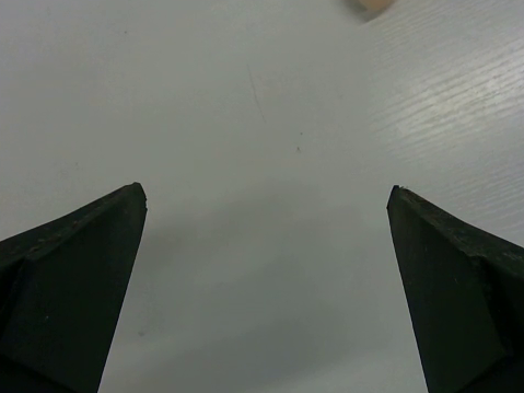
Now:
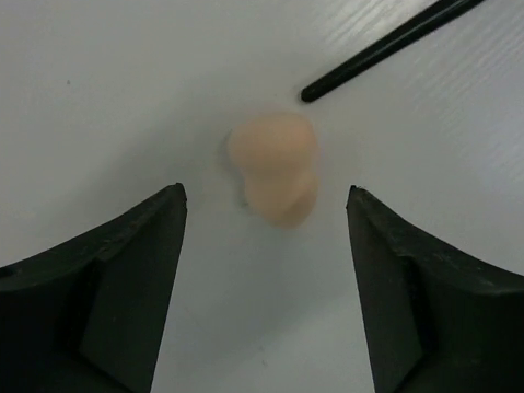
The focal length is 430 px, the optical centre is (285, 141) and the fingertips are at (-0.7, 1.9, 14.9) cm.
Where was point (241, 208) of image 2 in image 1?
out of view
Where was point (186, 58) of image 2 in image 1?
out of view
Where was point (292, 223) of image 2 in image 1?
[379, 9]
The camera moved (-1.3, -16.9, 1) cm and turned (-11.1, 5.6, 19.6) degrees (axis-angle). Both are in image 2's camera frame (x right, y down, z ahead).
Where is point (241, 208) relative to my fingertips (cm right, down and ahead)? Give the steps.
Same point in image 1: out of view, so can't triangulate
Depth by eye: about 22.3 cm
Right of the camera = (x - centre x) * depth / focal length = (241 - 285) * 22.3 / 430 = -2.3 cm
Down from the camera = (y - centre y) * depth / focal length = (208 - 141) * 22.3 / 430 = 3.5 cm
Offset = (right, down, depth) - fingertips = (-2.3, 3.5, 22.3) - (-0.7, 1.9, 14.9) = (-1.6, 1.6, 7.4) cm
Would the fingertips close on that exact spot? no
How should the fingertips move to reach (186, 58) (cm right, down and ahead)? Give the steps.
Same point in image 1: out of view, so can't triangulate
Depth by eye: about 21.0 cm
Right of the camera = (x - centre x) * depth / focal length = (186 - 285) * 21.0 / 430 = -4.8 cm
Down from the camera = (y - centre y) * depth / focal length = (58 - 141) * 21.0 / 430 = -4.1 cm
Offset = (right, down, depth) - fingertips = (-4.8, -4.1, 21.0) - (-0.7, 1.9, 14.9) = (-4.1, -6.0, 6.1) cm
Would the fingertips close on that exact spot? no
